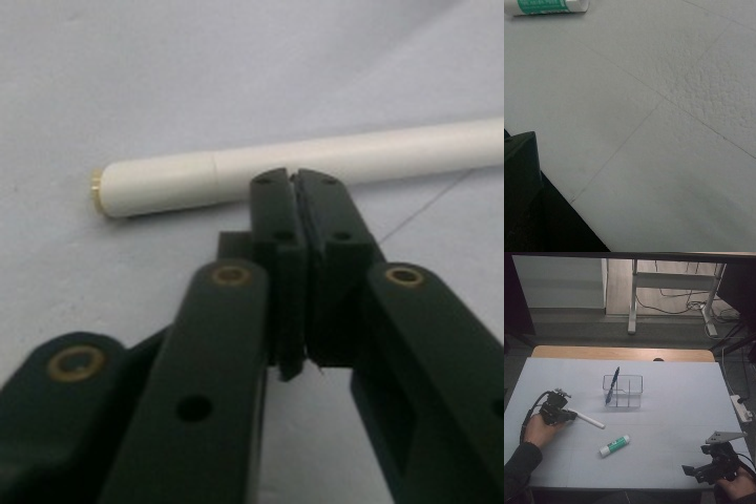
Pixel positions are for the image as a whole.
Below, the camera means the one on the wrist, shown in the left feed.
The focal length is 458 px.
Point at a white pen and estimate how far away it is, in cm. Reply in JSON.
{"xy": [362, 158], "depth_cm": 11.7}
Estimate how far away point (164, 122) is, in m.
0.12
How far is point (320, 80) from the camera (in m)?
0.12
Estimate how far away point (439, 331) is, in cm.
6.5
